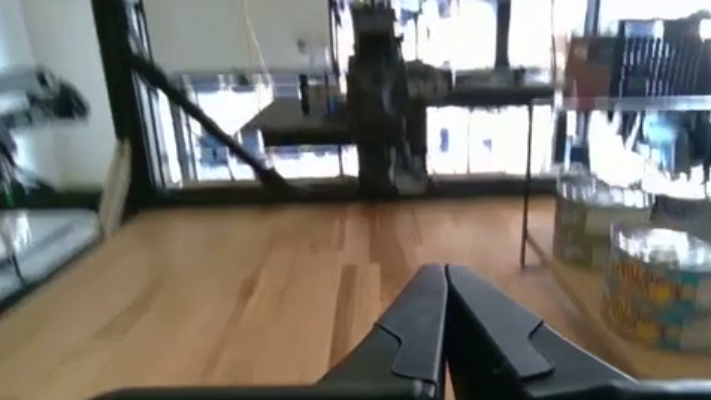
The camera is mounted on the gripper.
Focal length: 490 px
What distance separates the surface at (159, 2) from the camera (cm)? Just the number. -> 350.1
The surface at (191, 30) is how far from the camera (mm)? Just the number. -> 3521
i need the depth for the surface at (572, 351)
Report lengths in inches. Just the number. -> 2.5
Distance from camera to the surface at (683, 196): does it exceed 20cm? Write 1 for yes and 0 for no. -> 1
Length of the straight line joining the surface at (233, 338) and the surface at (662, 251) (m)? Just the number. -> 0.347
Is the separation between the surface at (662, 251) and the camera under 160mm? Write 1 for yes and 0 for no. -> 0
